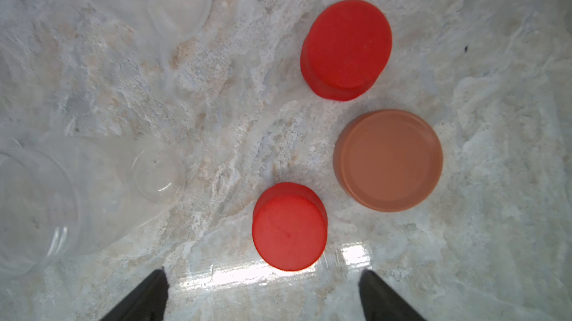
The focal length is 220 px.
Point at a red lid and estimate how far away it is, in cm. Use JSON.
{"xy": [289, 228], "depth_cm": 17.9}
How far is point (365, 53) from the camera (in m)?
0.171
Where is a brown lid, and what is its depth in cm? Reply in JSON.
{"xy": [387, 160], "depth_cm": 18.4}
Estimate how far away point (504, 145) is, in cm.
18.9
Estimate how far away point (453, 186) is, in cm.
19.6
